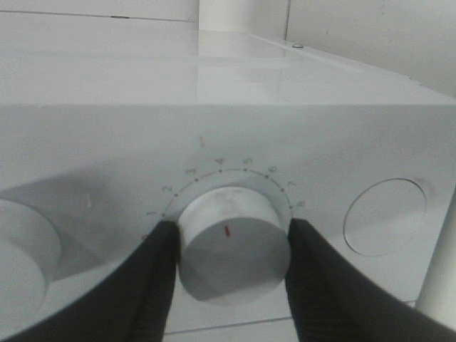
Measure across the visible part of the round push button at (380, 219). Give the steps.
True size ≈ 3.4 cm
Opposite edges: (351, 249), (416, 184)
Size in pixels = √((416 - 351)² + (249 - 184)²) = 92 px
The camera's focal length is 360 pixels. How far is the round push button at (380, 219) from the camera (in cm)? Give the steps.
Distance = focal length · true size / size in pixels = 360 · 3.4 / 92 = 13.3 cm
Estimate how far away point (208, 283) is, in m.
0.110
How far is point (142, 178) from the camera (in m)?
0.109
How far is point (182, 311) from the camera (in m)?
0.136
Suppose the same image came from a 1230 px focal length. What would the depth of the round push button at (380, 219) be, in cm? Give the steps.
Distance = focal length · true size / size in pixels = 1230 · 3.4 / 92 = 45.5 cm
